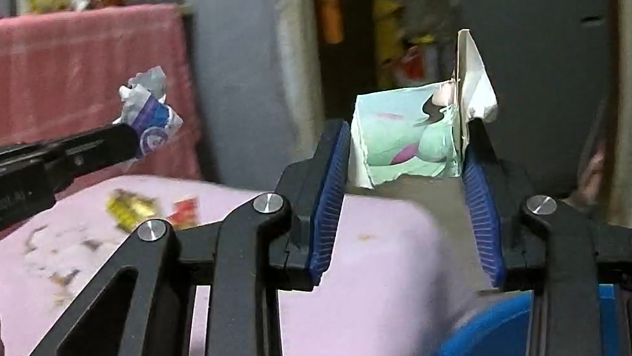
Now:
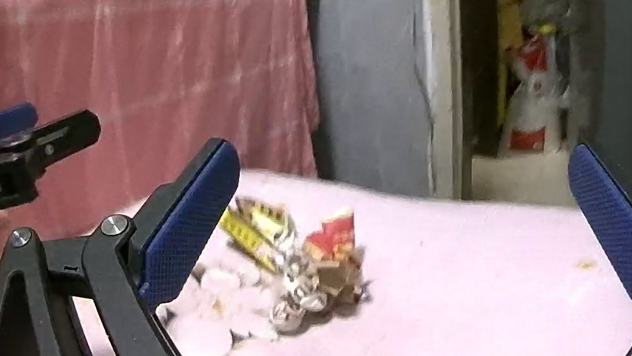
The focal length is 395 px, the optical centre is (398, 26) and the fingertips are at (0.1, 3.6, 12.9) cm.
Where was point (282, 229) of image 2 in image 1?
[153, 213]
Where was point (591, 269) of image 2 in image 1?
[370, 240]
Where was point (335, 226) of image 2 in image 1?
[182, 207]
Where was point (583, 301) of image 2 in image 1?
[359, 265]
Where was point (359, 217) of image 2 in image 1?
[203, 200]
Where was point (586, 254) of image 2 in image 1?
[371, 230]
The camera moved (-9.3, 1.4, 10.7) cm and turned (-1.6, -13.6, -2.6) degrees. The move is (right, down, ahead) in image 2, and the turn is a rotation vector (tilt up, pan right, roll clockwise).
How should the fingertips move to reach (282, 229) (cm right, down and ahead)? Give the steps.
Same point in image 1: (153, 213)
Lens distortion: too large to triangulate
Depth ≈ 29.6 cm
Right of the camera ≈ -9.9 cm
Down from the camera ≈ 17.4 cm
From the fingertips = (right, down, depth) − fingertips = (-9.9, 17.4, 29.6) − (0.1, 3.6, 12.9) = (-10.0, 13.8, 16.7) cm
Is that point where the fingertips would close? no
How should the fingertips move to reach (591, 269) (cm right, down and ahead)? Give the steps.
Same point in image 1: (370, 240)
Lens distortion: too large to triangulate
Depth ≈ 21.5 cm
Right of the camera ≈ 13.6 cm
Down from the camera ≈ 17.1 cm
From the fingertips = (right, down, depth) − fingertips = (13.6, 17.1, 21.5) − (0.1, 3.6, 12.9) = (13.5, 13.5, 8.6) cm
Is that point where the fingertips would close? no
